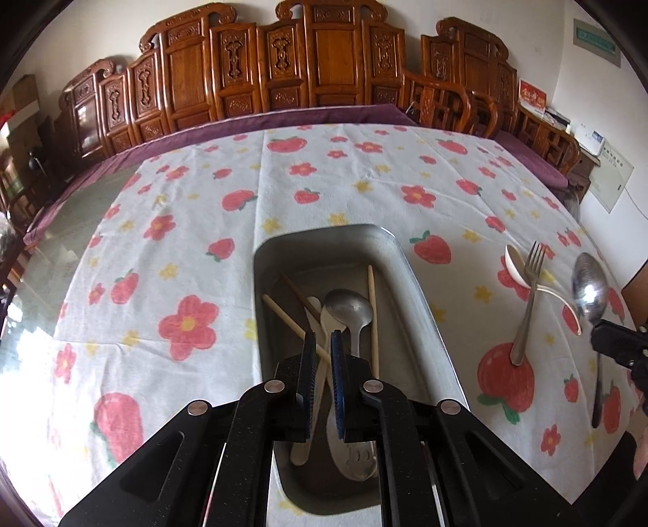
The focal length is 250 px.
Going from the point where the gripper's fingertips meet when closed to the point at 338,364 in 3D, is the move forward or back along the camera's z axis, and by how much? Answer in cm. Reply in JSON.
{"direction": "back", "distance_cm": 4.0}

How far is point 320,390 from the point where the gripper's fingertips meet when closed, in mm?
73

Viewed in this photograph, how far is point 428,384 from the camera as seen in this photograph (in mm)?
176

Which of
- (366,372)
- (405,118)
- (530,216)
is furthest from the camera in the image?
(405,118)

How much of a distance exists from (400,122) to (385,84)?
31.4 cm

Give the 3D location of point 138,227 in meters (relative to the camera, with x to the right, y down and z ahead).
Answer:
(-0.291, -0.076, 0.307)

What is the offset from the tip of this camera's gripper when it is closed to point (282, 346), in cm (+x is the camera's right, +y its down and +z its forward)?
(-3.4, 2.6, 7.4)

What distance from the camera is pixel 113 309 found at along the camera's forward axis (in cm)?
22.1

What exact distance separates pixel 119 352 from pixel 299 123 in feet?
2.976

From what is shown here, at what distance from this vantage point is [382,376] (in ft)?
0.619

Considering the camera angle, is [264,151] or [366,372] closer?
[366,372]

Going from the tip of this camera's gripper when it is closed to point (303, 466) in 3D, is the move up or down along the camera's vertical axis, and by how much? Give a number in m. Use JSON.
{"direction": "down", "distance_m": 0.107}

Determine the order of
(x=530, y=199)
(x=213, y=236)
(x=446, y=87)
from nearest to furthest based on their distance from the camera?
(x=213, y=236) → (x=530, y=199) → (x=446, y=87)

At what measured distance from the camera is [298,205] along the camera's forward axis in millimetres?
319

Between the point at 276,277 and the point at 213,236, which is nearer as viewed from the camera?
the point at 276,277

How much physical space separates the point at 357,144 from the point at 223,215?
11.68 inches

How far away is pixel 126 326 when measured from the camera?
210 mm

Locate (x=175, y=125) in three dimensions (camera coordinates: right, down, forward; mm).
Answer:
(-730, -741, 905)

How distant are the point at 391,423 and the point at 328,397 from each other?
127 mm

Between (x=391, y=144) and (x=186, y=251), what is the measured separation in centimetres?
42.9

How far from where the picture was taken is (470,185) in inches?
14.46

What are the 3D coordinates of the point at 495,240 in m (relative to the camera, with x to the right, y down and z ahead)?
(0.241, -0.050, 0.286)

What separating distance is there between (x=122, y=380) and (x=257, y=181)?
0.330m

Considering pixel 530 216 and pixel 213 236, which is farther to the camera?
pixel 530 216

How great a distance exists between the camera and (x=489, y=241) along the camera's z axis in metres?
0.284

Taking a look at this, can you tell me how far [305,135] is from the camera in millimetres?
472

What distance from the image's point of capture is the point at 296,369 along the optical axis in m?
0.091
